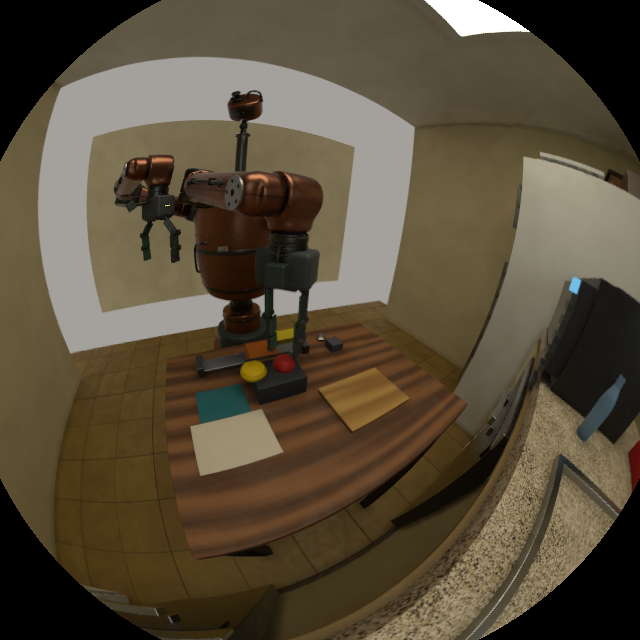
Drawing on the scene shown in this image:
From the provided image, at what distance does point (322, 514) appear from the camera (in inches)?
8.15

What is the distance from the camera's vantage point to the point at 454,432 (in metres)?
1.202

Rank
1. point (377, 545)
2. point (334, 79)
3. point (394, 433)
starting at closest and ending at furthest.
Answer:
1. point (394, 433)
2. point (377, 545)
3. point (334, 79)

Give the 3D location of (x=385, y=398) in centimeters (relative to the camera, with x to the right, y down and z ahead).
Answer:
(13.5, 16.2, 41.0)

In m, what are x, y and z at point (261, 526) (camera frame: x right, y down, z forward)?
(-0.076, 0.268, 0.180)

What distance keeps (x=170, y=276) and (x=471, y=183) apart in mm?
3787

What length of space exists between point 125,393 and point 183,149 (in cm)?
288.1

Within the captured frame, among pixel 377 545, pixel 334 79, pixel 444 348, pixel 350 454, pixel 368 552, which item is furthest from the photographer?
pixel 444 348

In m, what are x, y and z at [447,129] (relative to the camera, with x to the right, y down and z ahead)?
(1.343, -2.007, 1.338)

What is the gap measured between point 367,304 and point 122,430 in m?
3.217

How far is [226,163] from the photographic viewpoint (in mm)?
2182

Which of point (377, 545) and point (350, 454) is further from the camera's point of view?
point (377, 545)

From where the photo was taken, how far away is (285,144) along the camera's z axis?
2.415 m

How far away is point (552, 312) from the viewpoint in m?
0.661

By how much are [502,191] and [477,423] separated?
1.929 m

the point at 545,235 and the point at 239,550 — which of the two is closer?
the point at 239,550

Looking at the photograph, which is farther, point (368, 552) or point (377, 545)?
point (377, 545)

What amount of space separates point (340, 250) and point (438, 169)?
236.5 cm

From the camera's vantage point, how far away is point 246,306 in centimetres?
104.6

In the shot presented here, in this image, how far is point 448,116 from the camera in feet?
3.796

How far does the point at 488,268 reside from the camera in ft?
4.916

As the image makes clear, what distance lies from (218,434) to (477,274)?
2.193 m

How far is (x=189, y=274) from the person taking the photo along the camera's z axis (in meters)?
2.647
